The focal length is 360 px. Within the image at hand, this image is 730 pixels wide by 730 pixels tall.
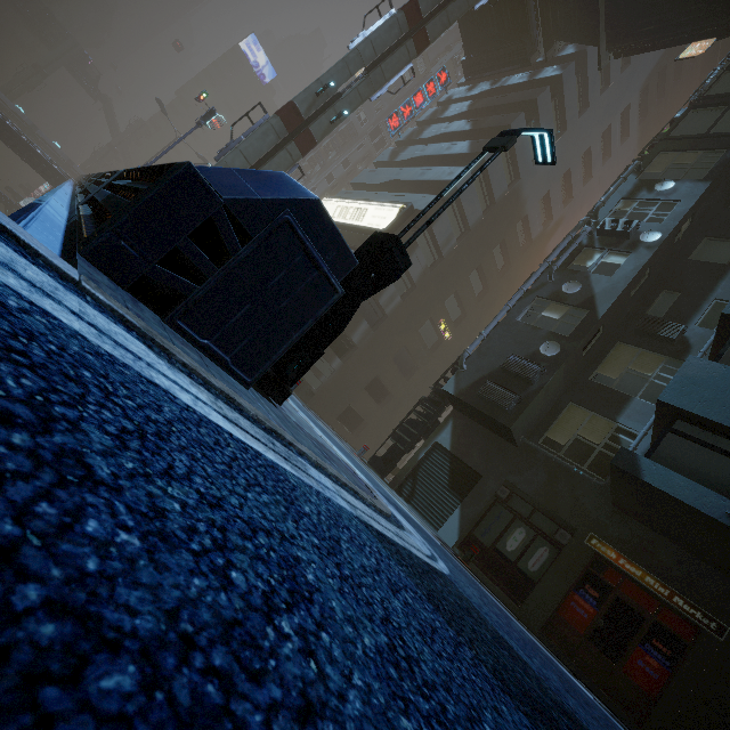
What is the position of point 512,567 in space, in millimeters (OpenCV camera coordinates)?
(4433, 6076, 10953)

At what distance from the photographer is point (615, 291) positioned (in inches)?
504

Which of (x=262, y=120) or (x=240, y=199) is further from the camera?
(x=262, y=120)

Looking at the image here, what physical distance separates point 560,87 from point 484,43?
6.94m

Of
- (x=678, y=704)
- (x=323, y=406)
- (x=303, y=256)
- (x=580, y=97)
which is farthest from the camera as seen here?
(x=580, y=97)

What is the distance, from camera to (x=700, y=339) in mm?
11992

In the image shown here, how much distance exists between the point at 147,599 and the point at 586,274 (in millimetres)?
16318

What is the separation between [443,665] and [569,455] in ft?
40.2

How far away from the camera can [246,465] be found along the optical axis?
1688mm

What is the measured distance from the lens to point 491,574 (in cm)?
1116

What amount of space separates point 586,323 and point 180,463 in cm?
1420

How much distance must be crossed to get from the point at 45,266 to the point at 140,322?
60 centimetres

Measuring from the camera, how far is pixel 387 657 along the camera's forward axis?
115 centimetres

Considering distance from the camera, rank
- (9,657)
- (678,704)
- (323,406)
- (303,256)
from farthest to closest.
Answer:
(323,406)
(678,704)
(303,256)
(9,657)

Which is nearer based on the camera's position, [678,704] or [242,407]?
[242,407]

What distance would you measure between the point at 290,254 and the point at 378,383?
2423 cm

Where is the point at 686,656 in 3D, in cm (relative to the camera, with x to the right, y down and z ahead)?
(728, 661, 827)

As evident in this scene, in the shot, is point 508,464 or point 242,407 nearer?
point 242,407

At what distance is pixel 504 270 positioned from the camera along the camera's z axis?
31172 millimetres

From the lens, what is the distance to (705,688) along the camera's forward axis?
7785 millimetres

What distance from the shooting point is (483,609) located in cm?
445

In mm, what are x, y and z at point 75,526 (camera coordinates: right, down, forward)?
(-488, 272, 616)

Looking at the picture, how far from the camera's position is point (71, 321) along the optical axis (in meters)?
1.45
